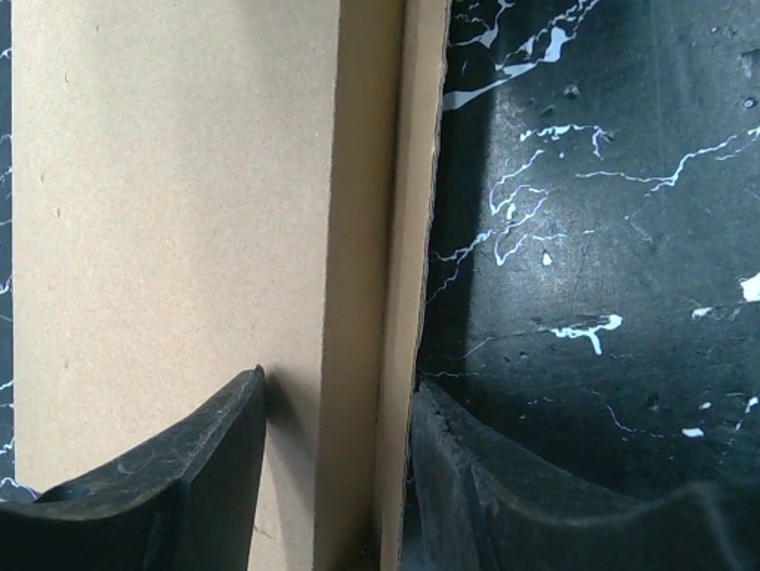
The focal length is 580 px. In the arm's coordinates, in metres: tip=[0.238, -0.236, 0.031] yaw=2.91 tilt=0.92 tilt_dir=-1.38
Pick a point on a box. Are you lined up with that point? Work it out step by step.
Box: pixel (163, 181)
Spot straight below the gripper: (337, 391)
Offset right in the picture ≈ -0.051 m
Offset up in the picture ≈ 0.056 m
Picture right, in the arm's axes = (cos(yaw), sin(yaw)) = (cos(2.91), sin(2.91)) = (-0.973, 0.230)
Picture up, in the arm's axes = (-sin(yaw), cos(yaw)) = (-0.230, -0.973)
Move = offset right × picture right + offset up × picture up = -0.051 × (-0.973, 0.230) + 0.056 × (-0.230, -0.973) = (0.037, -0.066) m
Target = tip + move = (0.238, -0.236) + (0.037, -0.066) = (0.275, -0.302) m
Length of the move = √(0.037² + (-0.066)²) = 0.076 m
Lined up (within 0.02 m)? 0.076 ≥ 0.02, so no
